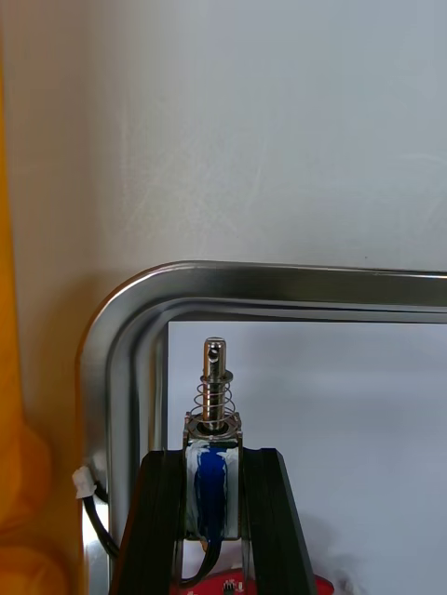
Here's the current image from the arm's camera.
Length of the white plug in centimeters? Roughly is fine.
1 cm

